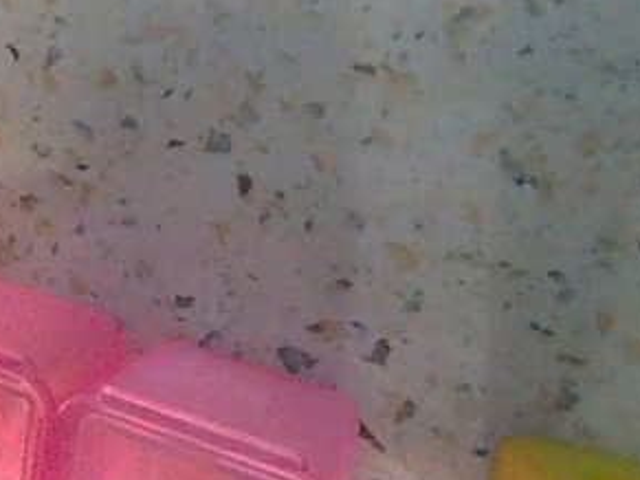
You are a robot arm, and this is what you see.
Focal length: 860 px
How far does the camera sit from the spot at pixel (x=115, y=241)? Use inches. 4.1 inches.
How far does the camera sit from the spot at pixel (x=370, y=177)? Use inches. 3.8 inches.
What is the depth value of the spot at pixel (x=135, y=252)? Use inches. 4.1 inches.
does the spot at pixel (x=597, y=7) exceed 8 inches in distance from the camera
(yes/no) No.
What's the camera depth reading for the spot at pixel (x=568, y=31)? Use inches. 3.5 inches.
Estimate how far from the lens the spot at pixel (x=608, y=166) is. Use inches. 3.6 inches.
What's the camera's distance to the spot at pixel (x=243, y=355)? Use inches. 4.1 inches.
